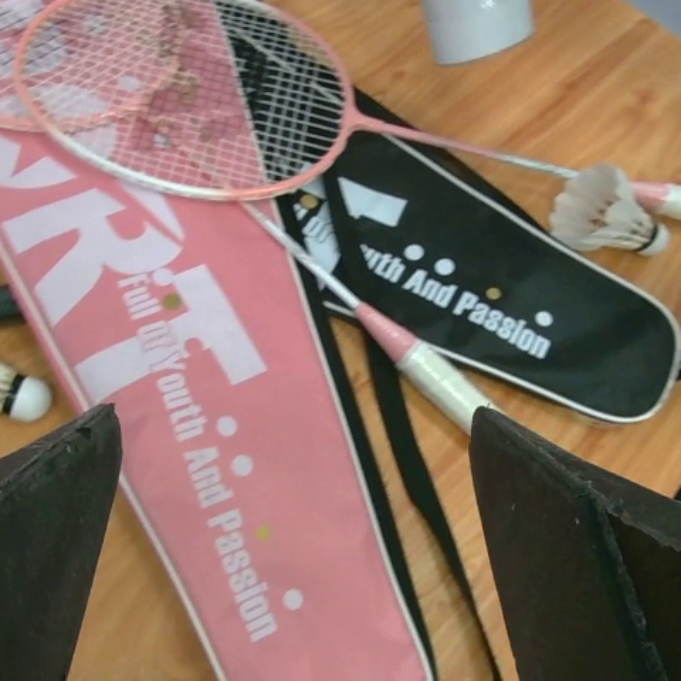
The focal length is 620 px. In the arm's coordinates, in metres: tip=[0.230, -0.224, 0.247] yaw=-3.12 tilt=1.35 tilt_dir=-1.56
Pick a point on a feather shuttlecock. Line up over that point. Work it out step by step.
Feather shuttlecock: pixel (600, 219)
Spot straight below the gripper: (266, 545)
Offset right in the image: about 0.233 m
Offset up in the image: about 0.226 m
Image right, in the arm's axes = (cos(yaw), sin(yaw)) = (cos(-3.12), sin(-3.12)) = (-1.000, -0.022)
Image up, in the arm's axes = (-sin(yaw), cos(yaw)) = (0.022, -1.000)
Move = offset right * image right + offset up * image up = 0.233 * (-1.000, -0.022) + 0.226 * (0.022, -1.000) = (-0.228, -0.231) m
New position = tip + move = (0.230, -0.224) + (-0.228, -0.231) = (0.002, -0.455) m
Distance to move = sqrt((-0.228)^2 + (-0.231)^2) = 0.325 m
Lined up already (within 0.02 m)? 0.325 >= 0.02, so no
